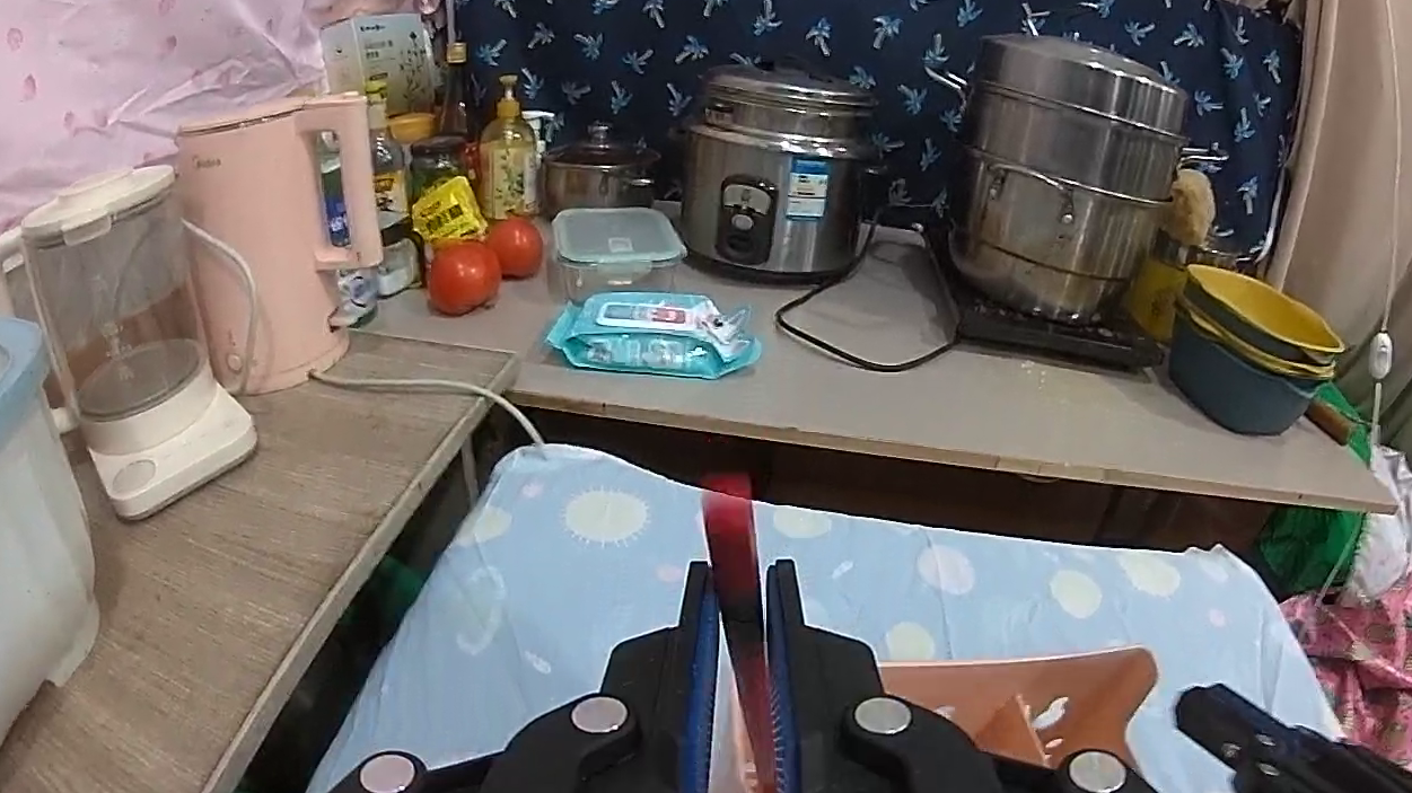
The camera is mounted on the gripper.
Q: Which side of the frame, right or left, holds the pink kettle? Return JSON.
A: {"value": "left"}
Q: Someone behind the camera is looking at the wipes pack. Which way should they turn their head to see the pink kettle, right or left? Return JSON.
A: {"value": "left"}
